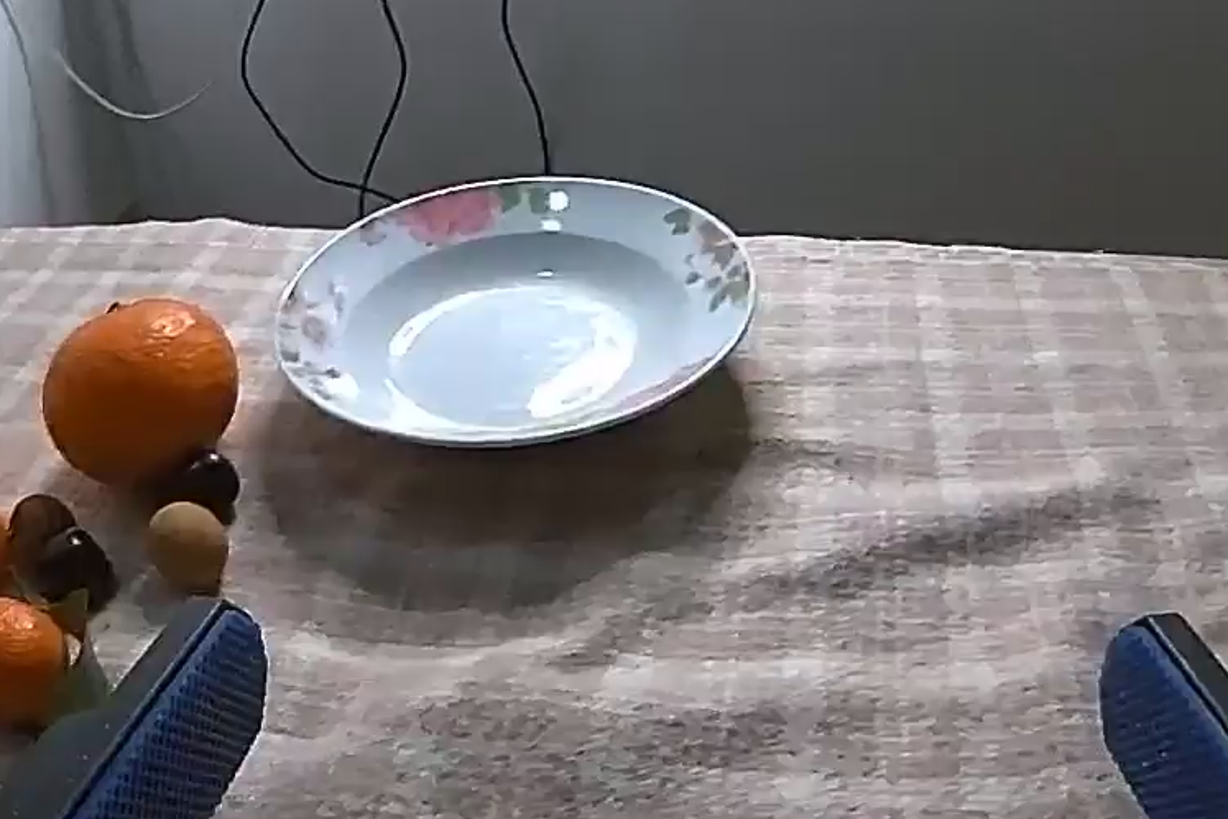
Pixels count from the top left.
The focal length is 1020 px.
Could you tell me whether the floral white plate seen at (518, 308) would fit into a gap 300 mm wide?
yes
How far from the camera would you say the floral white plate seen at (518, 308) is, in millimeters? No need to be exact. Tell me briefly.
About 409 mm.
